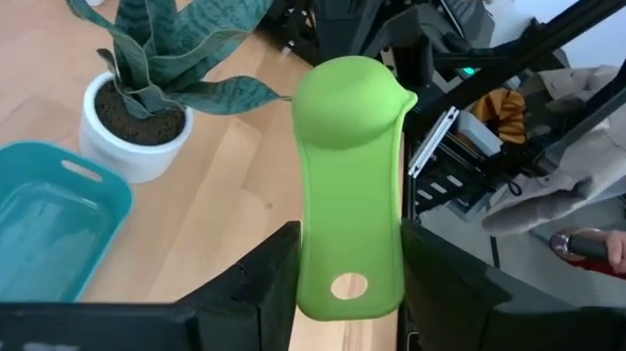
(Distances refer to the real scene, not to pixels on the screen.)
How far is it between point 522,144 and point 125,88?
2.593 feet

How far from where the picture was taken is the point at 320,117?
11.3cm

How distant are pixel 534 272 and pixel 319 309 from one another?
2709 mm

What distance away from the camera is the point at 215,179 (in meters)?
0.430

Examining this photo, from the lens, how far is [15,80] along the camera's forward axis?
34.7cm

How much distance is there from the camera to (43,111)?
35.1cm

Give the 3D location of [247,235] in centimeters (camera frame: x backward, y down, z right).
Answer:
(-42.4, 7.4, -8.1)

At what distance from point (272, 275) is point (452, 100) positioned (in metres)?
0.676

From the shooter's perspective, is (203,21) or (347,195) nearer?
(347,195)

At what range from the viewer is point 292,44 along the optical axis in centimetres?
61.6

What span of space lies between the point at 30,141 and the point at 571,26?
69.4 centimetres

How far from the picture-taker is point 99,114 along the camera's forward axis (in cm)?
31.1

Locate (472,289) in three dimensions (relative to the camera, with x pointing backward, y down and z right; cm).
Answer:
(-6.4, 2.2, 3.0)

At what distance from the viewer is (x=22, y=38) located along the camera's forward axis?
0.368 meters

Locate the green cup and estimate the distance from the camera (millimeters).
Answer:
(347,187), 112 millimeters

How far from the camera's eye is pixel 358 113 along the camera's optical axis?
0.361 ft

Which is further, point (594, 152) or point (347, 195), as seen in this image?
point (594, 152)

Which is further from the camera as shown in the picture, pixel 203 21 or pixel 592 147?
pixel 592 147
